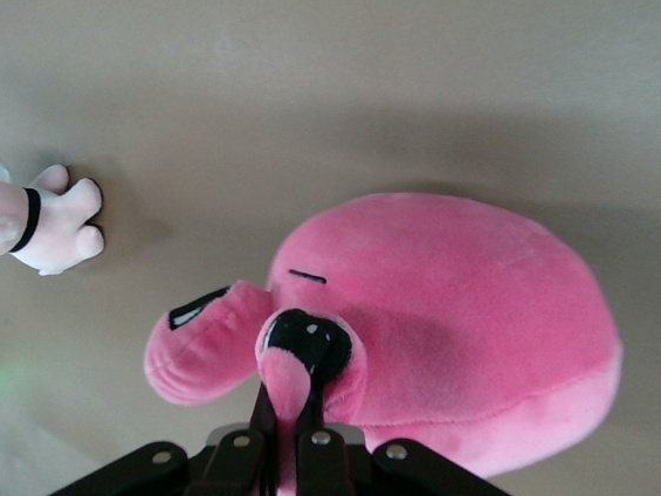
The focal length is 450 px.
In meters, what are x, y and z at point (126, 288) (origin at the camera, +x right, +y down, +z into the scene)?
(-0.249, 0.049, 0.548)

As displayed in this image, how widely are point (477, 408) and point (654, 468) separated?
0.791ft

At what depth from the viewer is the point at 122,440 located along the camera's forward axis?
644 mm

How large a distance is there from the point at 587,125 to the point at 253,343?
0.251 m

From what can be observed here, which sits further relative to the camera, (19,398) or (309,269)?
(19,398)

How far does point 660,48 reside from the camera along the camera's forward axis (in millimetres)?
266

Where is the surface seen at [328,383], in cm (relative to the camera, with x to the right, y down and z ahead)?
(-0.1, 4.5, 15.2)

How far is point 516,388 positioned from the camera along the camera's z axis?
19.9 centimetres

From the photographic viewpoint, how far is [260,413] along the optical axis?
0.135 m

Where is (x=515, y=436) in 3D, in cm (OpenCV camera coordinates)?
(8.1, 8.3, 20.0)

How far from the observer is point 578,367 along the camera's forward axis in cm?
21.6

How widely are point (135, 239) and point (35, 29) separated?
26.6 centimetres

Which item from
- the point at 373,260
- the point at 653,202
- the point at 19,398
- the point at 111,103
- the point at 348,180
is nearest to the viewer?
the point at 373,260

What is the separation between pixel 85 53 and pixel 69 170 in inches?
5.60

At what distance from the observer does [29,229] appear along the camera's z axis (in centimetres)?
46.8

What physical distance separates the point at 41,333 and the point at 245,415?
0.378m

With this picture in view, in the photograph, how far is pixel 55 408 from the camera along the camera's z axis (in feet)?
2.325

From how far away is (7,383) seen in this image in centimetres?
76.0

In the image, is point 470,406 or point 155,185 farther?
point 155,185

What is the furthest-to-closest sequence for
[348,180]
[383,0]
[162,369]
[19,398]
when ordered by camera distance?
1. [19,398]
2. [348,180]
3. [383,0]
4. [162,369]

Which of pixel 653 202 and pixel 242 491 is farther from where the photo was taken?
pixel 653 202

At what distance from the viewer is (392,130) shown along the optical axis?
1.151 ft

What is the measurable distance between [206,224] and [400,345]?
31.6cm
